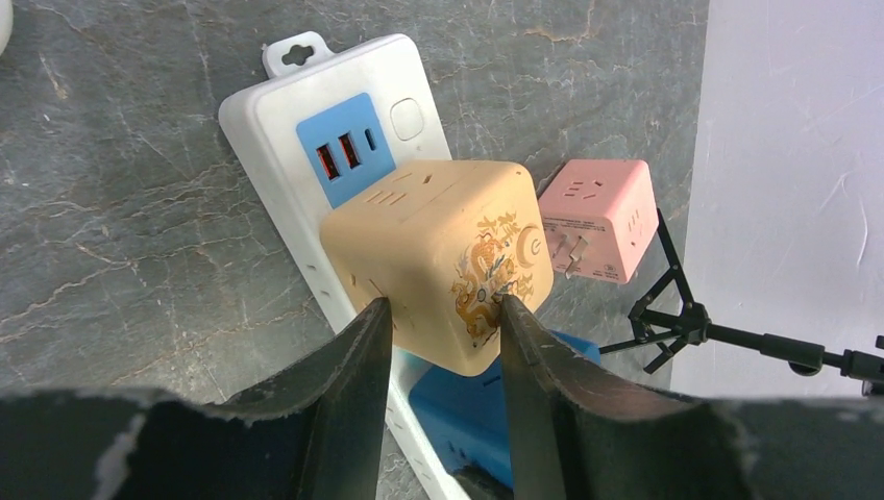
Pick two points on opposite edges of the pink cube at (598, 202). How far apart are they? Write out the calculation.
Real size: about 8.1 cm
Endpoints: (598, 159), (598, 278)
Size in pixels = 278 - 159 = 119 px
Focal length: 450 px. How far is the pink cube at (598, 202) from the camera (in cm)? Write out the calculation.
Distance = focal length * real size / size in pixels = 450 * 8.1 / 119 = 30.6 cm
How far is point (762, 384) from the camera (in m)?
0.560
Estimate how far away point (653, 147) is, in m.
0.443
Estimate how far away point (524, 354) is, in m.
0.096
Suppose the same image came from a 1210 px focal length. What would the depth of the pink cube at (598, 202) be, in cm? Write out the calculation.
Distance = focal length * real size / size in pixels = 1210 * 8.1 / 119 = 82.4 cm
